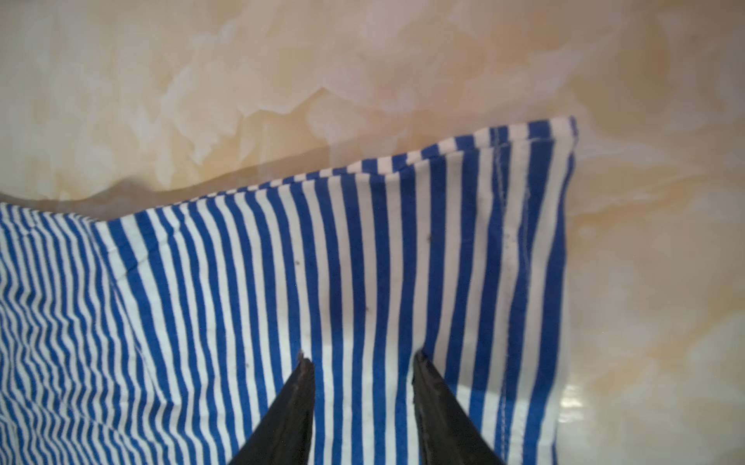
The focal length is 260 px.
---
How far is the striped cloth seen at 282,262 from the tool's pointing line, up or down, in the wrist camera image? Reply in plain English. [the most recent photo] To bring the jaws onto the striped cloth seen at 282,262 vertically in the wrist view, the gripper should travel 3.2 cm up.
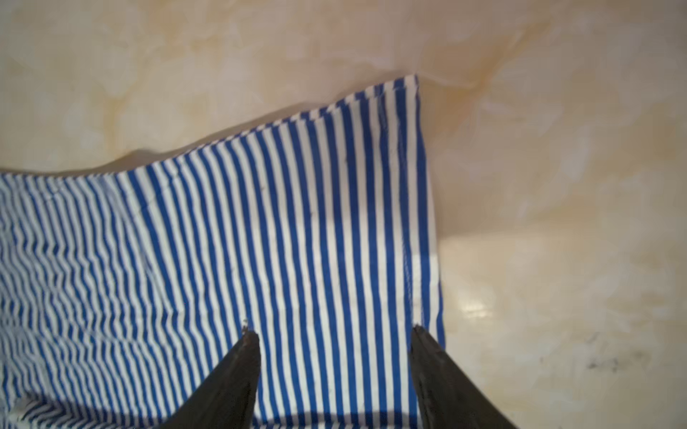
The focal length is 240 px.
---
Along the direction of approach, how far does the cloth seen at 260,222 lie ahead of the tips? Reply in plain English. The fingertips would draw even with the cloth seen at 260,222 after a forward move of 6.3 cm.
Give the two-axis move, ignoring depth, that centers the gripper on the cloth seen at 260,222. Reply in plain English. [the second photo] Before approaching the cloth seen at 260,222, the arm must first move 4.7 cm left and 1.7 cm up.
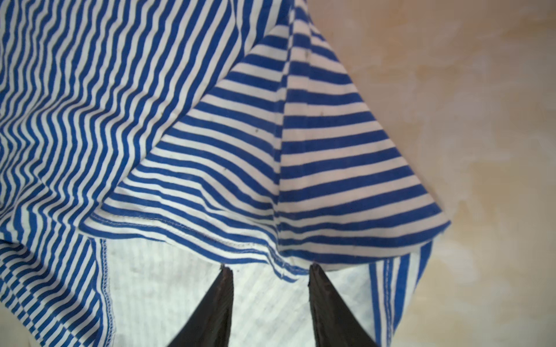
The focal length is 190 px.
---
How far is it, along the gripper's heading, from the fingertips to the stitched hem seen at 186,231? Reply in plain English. The fingertips would draw even with the stitched hem seen at 186,231 after a forward move of 4.1 cm.
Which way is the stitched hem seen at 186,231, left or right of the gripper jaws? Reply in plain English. Measured against the claw, the stitched hem seen at 186,231 lies left.
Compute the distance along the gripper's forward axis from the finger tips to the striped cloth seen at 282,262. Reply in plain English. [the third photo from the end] Moving straight along its axis, the tool tip reaches the level of the striped cloth seen at 282,262 after 2.1 cm.
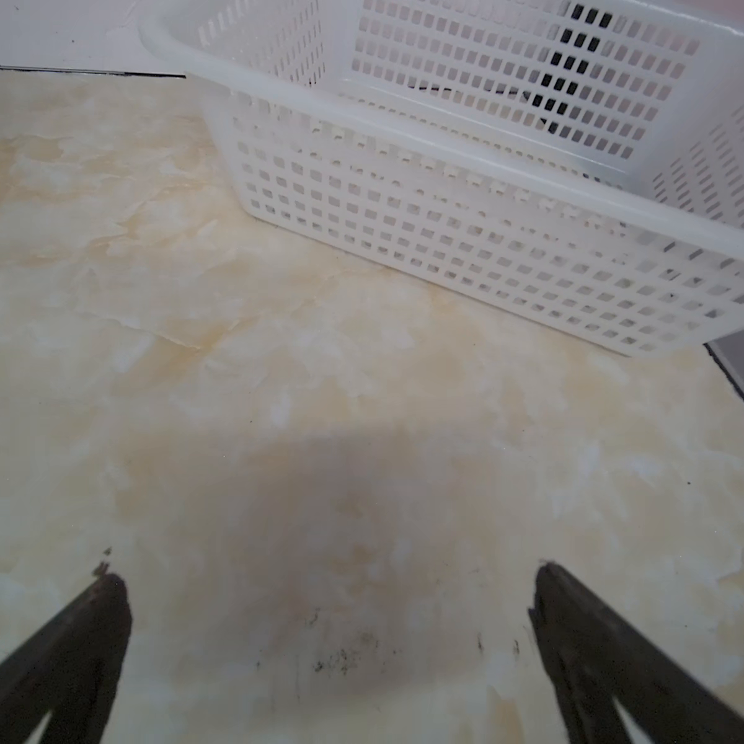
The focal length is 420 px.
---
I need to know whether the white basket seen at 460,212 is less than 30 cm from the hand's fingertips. yes
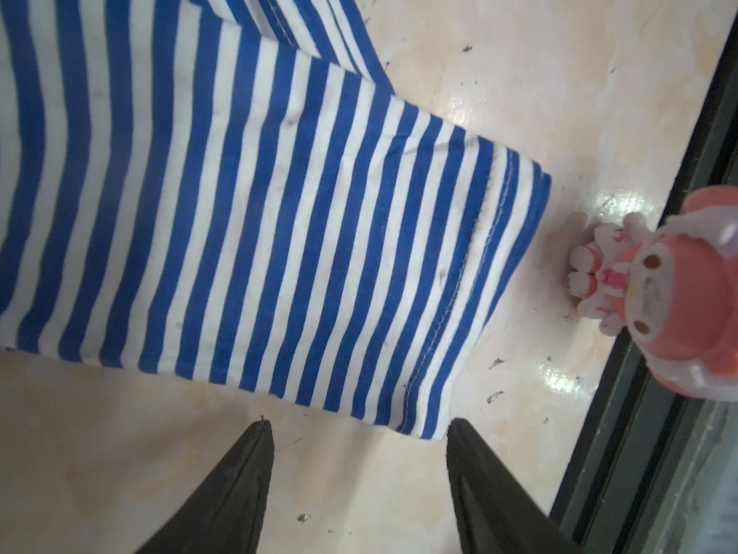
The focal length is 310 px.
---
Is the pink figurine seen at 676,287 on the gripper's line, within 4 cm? no
